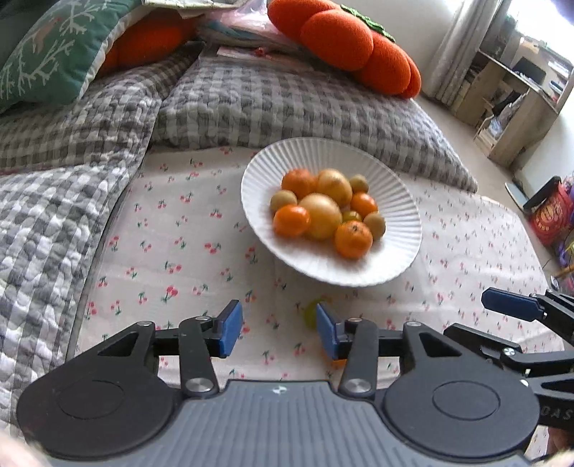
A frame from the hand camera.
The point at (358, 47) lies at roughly 34.0 cm from the camera.
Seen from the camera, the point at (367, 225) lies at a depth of 27.5 cm.
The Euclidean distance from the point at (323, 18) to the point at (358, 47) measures 7.8 cm.
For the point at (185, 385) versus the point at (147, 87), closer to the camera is the point at (185, 385).
